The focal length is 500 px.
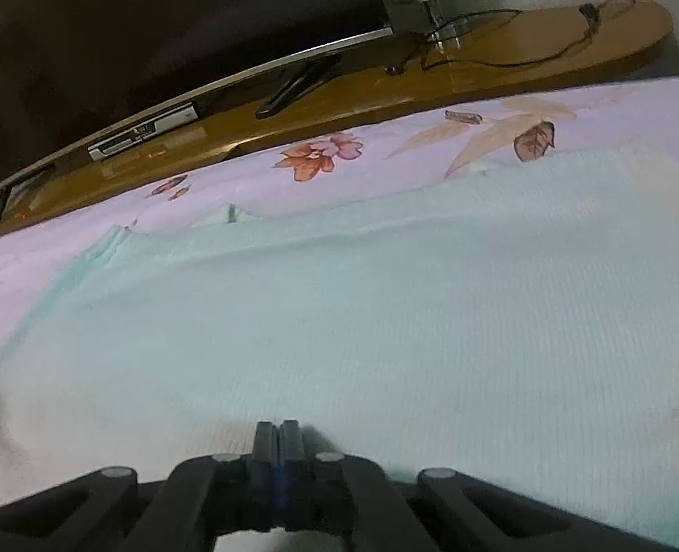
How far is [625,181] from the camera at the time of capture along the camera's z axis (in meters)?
0.202

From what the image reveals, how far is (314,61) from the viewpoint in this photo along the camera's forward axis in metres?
0.791

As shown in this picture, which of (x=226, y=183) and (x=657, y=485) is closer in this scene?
(x=657, y=485)

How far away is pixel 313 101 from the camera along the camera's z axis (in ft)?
2.371

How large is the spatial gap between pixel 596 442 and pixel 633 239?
90 mm

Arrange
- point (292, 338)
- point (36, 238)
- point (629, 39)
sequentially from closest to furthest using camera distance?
point (292, 338)
point (36, 238)
point (629, 39)

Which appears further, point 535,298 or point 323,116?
point 323,116

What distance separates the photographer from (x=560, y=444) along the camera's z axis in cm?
12.2

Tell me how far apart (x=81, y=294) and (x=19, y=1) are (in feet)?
2.699

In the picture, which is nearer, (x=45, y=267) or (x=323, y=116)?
(x=45, y=267)

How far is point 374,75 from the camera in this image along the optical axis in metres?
0.733

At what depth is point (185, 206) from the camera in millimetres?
347

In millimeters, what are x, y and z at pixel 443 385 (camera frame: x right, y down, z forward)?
(32, 33, 153)

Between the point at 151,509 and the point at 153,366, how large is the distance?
148 millimetres

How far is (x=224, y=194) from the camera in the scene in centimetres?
33.8

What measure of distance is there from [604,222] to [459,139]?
123mm

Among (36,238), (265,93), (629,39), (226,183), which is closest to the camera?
(226,183)

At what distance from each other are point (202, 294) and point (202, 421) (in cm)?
8.2

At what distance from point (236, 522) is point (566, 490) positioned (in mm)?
81

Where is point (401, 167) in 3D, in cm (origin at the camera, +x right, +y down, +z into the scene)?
(3.6, -6.1, 28.4)

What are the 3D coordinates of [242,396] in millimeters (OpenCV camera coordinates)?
(-35, 43, 177)

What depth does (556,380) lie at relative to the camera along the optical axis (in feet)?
0.456

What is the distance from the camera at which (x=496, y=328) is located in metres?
0.163
